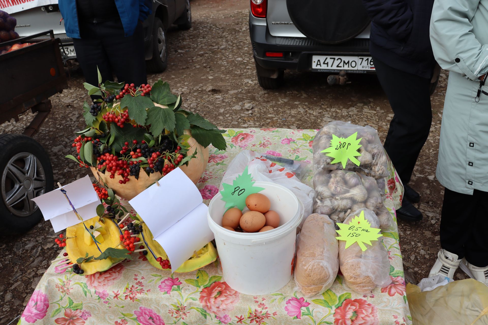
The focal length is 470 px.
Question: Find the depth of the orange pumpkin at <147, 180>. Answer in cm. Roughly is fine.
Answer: Around 135 cm.

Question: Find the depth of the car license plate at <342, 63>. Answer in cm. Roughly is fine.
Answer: Around 312 cm.

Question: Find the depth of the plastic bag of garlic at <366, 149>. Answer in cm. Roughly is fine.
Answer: Around 145 cm.

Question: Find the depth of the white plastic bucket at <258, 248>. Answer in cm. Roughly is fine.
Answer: Around 111 cm.

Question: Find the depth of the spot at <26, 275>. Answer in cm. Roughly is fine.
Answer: Around 220 cm.

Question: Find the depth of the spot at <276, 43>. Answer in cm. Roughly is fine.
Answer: Around 316 cm.

